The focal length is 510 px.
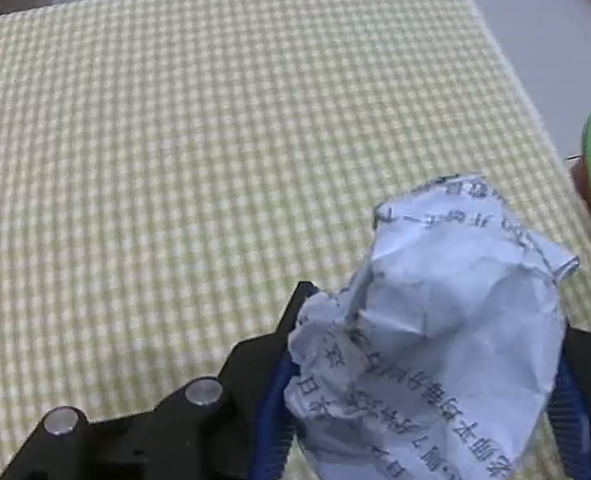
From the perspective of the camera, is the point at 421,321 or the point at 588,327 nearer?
the point at 421,321

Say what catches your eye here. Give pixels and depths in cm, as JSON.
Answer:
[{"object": "crumpled white sheet", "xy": [429, 356], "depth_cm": 8.2}, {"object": "table cover", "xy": [141, 142], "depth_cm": 30.2}]

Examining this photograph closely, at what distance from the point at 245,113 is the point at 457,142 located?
0.471ft

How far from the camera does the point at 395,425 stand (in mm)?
85

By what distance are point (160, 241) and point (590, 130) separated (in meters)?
0.30

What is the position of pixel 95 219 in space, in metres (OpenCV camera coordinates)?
(-0.117, -0.008, 0.278)

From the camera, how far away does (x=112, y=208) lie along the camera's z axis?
282mm

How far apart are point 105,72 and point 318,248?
19.2 centimetres

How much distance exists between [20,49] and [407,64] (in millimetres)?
299

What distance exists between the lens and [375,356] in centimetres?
8.6

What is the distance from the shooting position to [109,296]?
0.26 meters

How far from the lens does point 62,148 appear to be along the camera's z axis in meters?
0.29

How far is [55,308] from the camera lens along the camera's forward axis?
25.4 centimetres

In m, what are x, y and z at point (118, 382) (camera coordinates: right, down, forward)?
(-0.093, 0.073, 0.242)

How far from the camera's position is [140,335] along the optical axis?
0.831 feet

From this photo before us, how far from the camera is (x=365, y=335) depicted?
0.09 metres

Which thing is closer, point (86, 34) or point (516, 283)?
point (516, 283)
